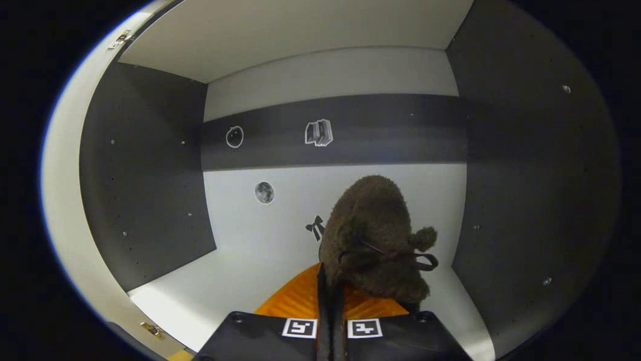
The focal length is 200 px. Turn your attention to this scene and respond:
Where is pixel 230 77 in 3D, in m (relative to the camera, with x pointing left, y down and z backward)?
(0.197, -0.252, -0.333)

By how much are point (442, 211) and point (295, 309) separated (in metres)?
0.27

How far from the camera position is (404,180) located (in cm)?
26.6

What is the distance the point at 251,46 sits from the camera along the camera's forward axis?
23.9 centimetres

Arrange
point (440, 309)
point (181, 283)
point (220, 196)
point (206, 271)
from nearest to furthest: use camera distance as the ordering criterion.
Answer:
1. point (440, 309)
2. point (181, 283)
3. point (206, 271)
4. point (220, 196)

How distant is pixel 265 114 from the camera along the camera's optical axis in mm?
316

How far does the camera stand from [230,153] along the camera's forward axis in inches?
13.60

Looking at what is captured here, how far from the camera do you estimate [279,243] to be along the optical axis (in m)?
0.34

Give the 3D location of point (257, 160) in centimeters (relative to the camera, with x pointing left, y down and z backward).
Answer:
(11.1, -4.0, -32.9)

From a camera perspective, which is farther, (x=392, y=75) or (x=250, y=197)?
(x=250, y=197)

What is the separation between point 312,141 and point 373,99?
0.12 metres

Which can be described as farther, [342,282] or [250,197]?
[250,197]

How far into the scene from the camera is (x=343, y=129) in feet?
0.93

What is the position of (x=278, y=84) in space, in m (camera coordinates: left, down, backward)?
(0.078, -0.195, -0.305)

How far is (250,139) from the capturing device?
329mm

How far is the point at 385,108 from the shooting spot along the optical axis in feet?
0.86

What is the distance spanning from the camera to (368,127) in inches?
10.72

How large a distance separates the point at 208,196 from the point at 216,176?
62 mm

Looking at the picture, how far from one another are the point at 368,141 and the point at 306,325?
10.42 inches

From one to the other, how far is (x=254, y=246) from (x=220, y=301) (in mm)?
158

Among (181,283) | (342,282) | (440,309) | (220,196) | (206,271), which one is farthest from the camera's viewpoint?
(220,196)

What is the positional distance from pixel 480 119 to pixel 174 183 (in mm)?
517
